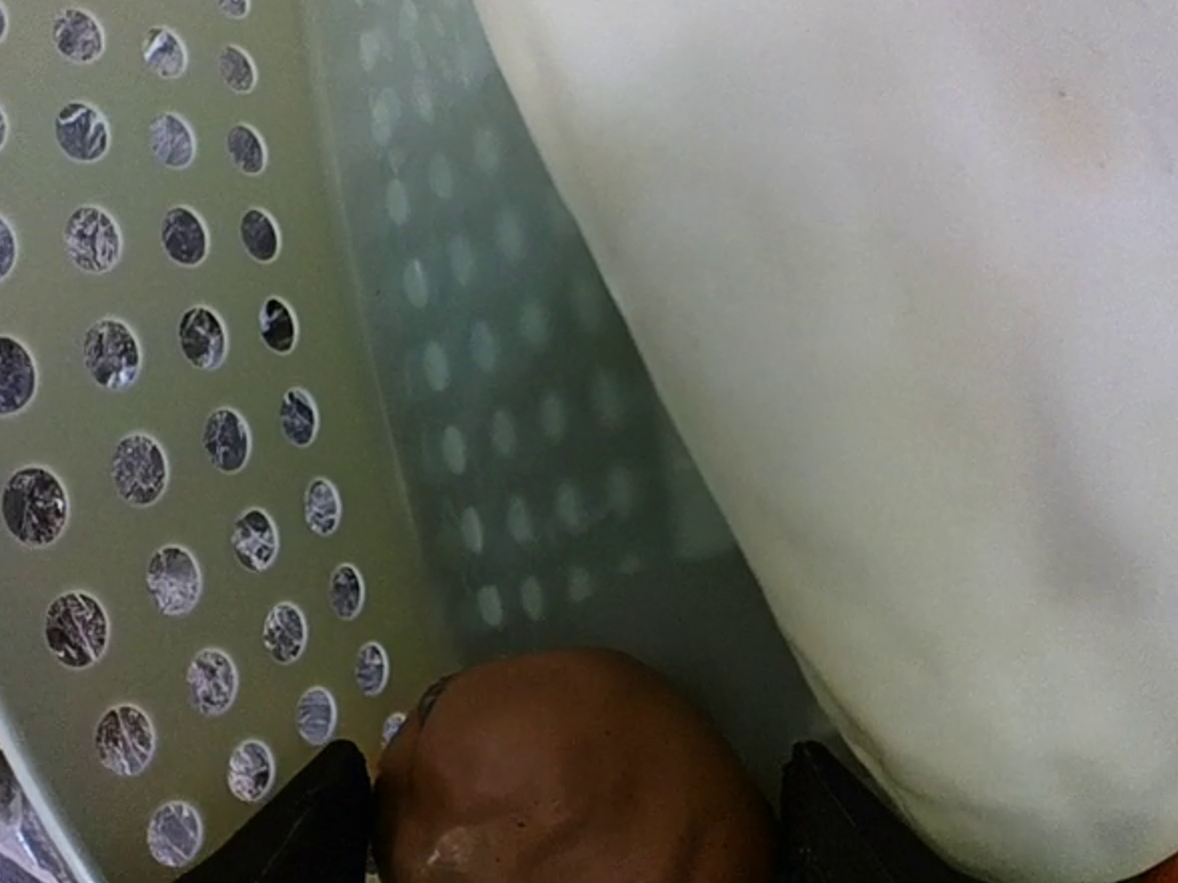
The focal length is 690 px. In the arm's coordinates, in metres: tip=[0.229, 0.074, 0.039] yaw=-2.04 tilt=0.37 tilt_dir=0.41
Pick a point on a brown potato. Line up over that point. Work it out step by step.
Brown potato: at (555, 781)
Going straight down, the gripper lands at: (576, 781)
Error right in the image ≈ 0.003 m
Error up in the image ≈ 0.015 m
Image right, in the arm's axes = (cos(yaw), sin(yaw)) = (cos(-2.04), sin(-2.04)) = (-0.452, -0.892)
Image up, in the arm's axes = (-sin(yaw), cos(yaw)) = (0.892, -0.452)
Move = error right × image right + error up × image up = 0.003 × (-0.452, -0.892) + 0.015 × (0.892, -0.452) = (0.012, -0.009) m
Goal = tip + move = (0.229, 0.074) + (0.012, -0.009) = (0.241, 0.065) m
Length of the move = √(0.012² + (-0.009)²) = 0.015 m
Already lined up (within 0.02 m)? 0.015 < 0.02, so yes
